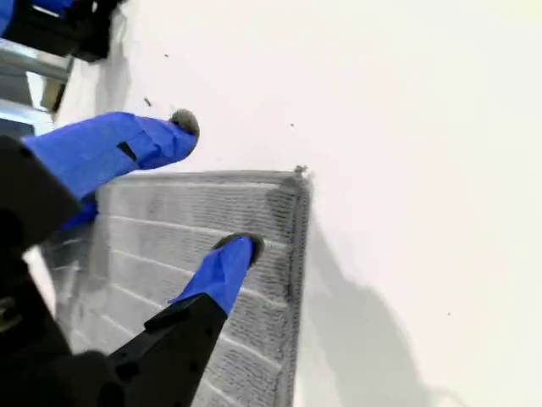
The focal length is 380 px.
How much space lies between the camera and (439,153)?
0.13m

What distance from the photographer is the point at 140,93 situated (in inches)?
11.09

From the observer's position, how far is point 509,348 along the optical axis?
0.11 meters

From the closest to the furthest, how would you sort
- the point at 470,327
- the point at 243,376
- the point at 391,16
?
the point at 470,327
the point at 391,16
the point at 243,376

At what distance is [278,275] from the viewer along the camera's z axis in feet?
0.54

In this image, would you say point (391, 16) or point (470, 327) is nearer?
point (470, 327)

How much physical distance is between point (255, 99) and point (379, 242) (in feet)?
0.32

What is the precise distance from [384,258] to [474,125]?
0.05 metres

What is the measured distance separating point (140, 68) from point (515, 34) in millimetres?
246

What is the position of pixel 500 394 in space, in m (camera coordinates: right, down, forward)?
(0.064, 0.054, 0.109)

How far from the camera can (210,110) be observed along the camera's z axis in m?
0.22

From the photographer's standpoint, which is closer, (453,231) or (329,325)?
(453,231)

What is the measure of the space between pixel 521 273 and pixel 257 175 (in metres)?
0.11

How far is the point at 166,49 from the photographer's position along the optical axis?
25.7 cm

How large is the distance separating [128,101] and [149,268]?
13.9cm

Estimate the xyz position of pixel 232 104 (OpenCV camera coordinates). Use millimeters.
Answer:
(-22, -52, 203)

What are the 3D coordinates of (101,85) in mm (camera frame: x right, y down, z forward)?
(-154, -105, 343)

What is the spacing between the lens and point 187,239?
208 millimetres

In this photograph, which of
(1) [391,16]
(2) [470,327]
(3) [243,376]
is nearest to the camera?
(2) [470,327]

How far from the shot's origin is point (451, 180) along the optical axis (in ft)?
0.41

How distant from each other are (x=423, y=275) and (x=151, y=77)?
8.92 inches

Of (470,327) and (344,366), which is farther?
(344,366)

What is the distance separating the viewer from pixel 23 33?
11.28 inches
